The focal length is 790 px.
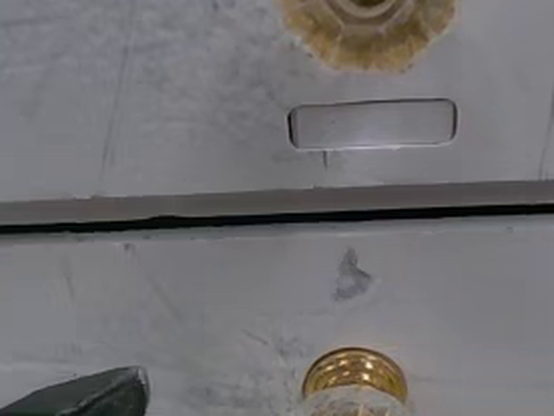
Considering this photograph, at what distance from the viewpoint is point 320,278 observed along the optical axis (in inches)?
3.96

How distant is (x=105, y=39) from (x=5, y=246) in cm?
3.0

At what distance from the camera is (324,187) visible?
9.6 centimetres

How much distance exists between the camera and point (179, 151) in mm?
95

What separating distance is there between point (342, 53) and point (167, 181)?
26 millimetres

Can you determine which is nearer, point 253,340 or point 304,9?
point 304,9

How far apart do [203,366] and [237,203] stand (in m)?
0.024

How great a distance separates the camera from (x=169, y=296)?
0.339 feet

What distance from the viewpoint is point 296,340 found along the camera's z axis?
0.104 meters

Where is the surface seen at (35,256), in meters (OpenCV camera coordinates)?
(-0.031, 0.006, 0.102)

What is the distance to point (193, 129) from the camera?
0.308 feet

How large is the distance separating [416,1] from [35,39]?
4.2cm

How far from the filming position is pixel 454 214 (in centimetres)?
10.0

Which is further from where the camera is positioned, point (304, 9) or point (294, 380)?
point (294, 380)

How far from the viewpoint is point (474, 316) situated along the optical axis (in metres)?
0.101

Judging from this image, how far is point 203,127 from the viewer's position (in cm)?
9.4

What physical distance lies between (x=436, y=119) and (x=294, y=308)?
0.099 ft

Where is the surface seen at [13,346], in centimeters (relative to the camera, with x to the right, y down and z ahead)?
(-3.5, 1.8, 10.6)

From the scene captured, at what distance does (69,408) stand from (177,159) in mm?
31

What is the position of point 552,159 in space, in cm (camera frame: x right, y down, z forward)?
(3.3, -0.6, 9.3)
